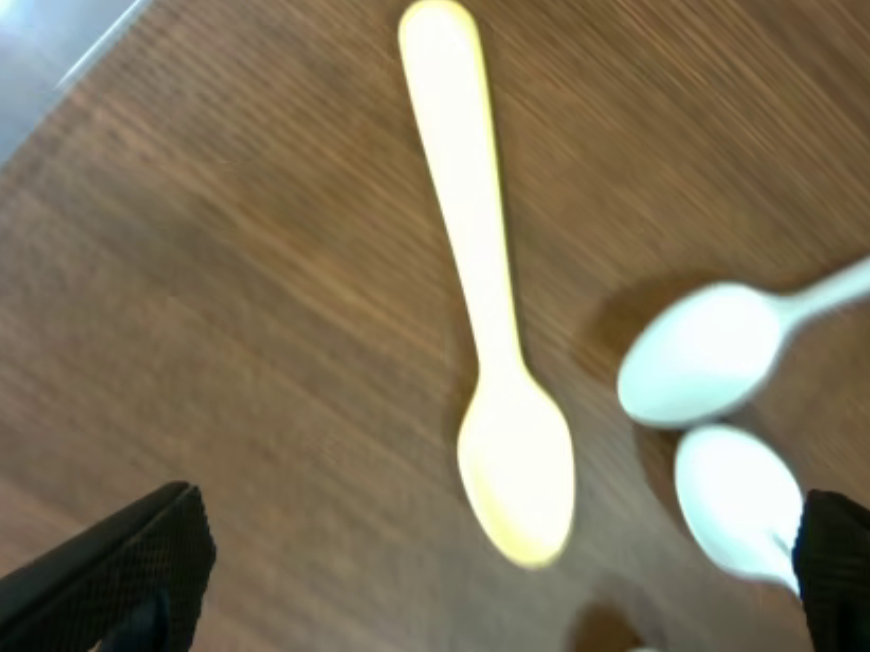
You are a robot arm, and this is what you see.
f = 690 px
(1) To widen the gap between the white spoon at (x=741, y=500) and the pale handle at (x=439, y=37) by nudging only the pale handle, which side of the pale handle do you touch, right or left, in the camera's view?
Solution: right
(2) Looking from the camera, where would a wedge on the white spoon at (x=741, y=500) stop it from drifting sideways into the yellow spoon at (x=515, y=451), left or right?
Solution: left
